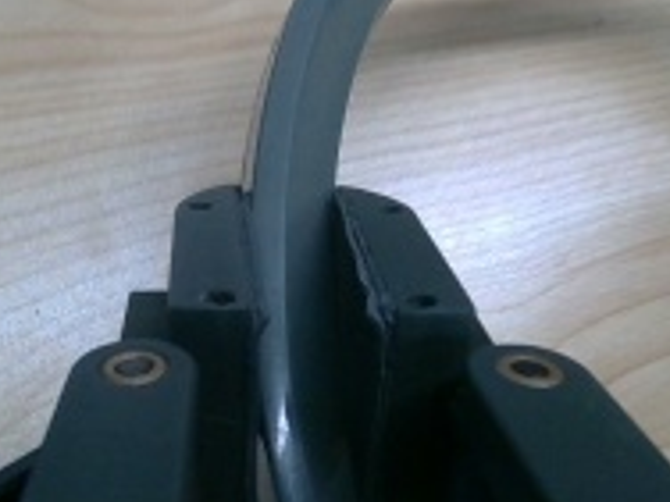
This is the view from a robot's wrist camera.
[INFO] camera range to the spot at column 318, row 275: 3.9 inches
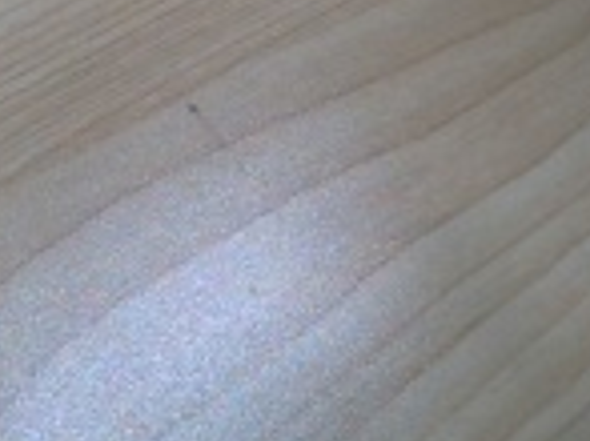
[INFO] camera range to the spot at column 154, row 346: 4.8 inches
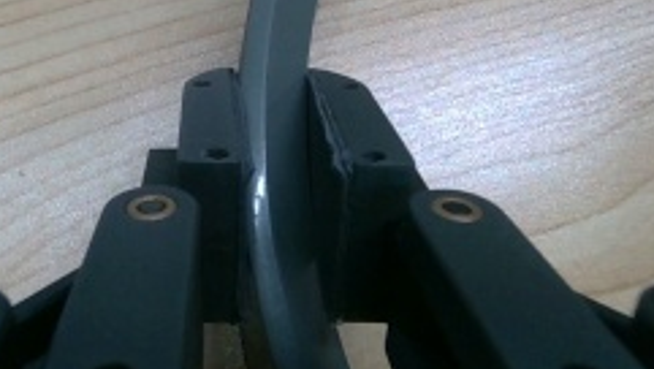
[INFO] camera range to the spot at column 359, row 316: 3.4 inches
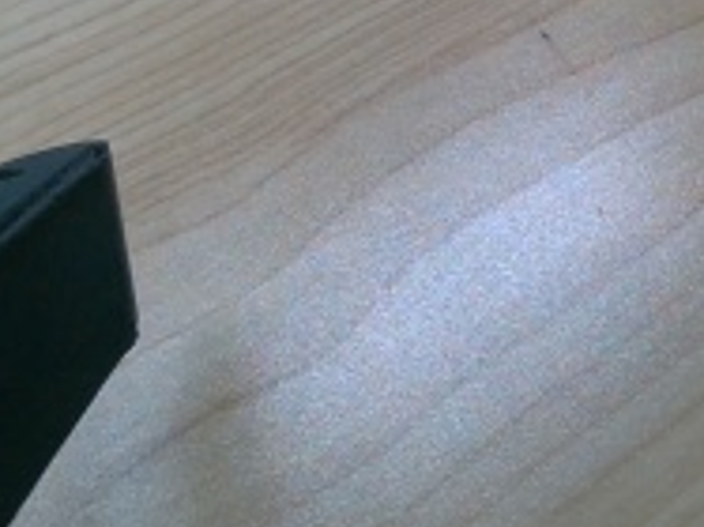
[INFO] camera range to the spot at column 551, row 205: 4.9 inches
